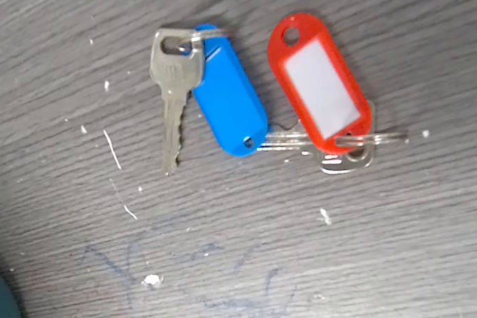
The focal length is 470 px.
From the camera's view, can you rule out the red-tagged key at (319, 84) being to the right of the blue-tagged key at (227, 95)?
no
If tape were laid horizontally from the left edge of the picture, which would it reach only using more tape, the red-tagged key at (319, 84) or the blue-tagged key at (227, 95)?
the red-tagged key
